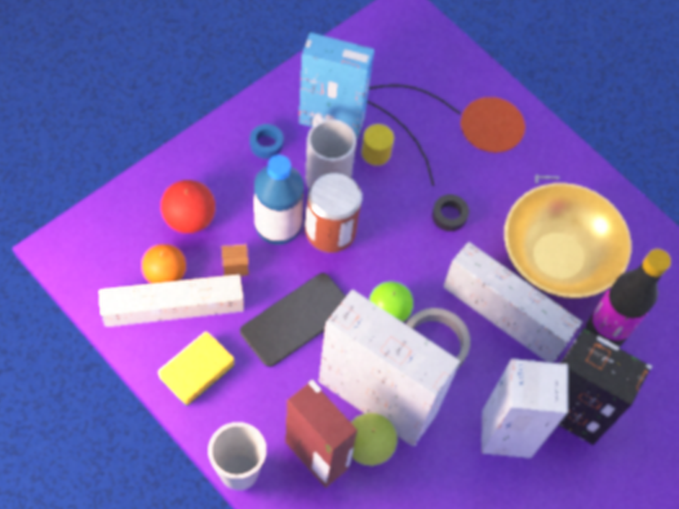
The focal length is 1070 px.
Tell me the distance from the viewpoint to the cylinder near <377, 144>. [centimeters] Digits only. 160
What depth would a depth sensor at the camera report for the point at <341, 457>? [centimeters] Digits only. 132
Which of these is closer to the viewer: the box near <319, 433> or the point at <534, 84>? box near <319, 433>
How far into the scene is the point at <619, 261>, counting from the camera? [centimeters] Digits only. 154
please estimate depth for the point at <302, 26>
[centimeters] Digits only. 258
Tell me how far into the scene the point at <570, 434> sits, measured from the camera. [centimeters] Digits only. 146
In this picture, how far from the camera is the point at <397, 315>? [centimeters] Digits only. 148
